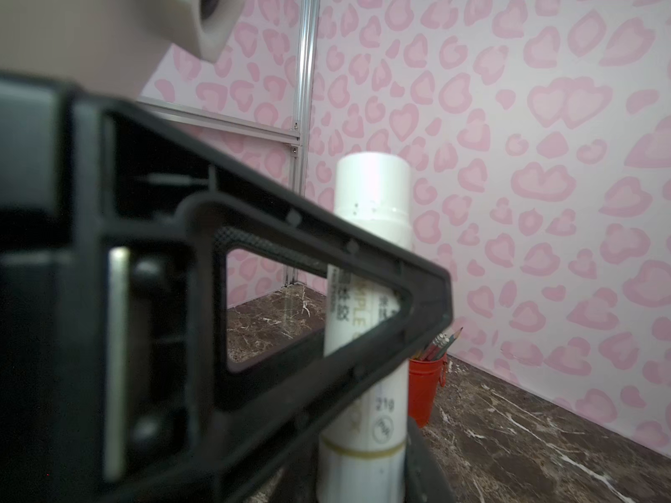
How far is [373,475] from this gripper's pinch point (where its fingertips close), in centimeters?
2.4

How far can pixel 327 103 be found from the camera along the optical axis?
765 millimetres

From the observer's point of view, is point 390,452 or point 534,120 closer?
point 390,452

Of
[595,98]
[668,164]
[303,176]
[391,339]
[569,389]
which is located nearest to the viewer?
[391,339]

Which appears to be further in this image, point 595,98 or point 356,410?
point 595,98

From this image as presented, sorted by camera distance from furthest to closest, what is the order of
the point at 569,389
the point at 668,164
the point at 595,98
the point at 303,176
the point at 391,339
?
the point at 303,176 > the point at 569,389 > the point at 595,98 > the point at 668,164 > the point at 391,339

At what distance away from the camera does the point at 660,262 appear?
407mm

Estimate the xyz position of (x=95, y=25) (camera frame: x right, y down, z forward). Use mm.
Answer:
(-54, -48, 70)

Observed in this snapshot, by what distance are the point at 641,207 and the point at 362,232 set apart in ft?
1.982

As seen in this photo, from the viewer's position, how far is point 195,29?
80 millimetres

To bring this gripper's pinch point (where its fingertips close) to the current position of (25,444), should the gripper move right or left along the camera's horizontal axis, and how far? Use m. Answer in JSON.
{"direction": "left", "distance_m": 0.043}

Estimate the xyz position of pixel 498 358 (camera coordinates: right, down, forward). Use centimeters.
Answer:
(34.9, 21.4, 57.4)

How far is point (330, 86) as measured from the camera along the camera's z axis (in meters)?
0.753

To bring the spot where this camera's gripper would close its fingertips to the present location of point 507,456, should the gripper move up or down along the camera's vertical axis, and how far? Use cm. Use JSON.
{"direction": "down", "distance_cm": 22.8}

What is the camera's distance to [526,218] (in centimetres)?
51.5

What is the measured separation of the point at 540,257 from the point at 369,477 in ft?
1.919

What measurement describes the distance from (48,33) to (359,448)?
10.8 centimetres

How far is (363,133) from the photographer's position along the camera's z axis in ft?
2.328

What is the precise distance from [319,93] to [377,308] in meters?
0.819

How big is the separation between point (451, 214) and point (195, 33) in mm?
598

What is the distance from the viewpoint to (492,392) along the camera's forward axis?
504mm

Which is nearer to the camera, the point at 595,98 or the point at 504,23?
the point at 595,98

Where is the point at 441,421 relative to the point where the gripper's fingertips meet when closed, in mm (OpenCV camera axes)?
(163, 204, 343)

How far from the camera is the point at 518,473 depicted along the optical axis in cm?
36.5

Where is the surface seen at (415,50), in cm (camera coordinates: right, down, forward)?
(17.8, -41.3, 60.8)

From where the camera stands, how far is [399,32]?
2.050ft

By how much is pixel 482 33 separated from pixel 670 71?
0.974 feet
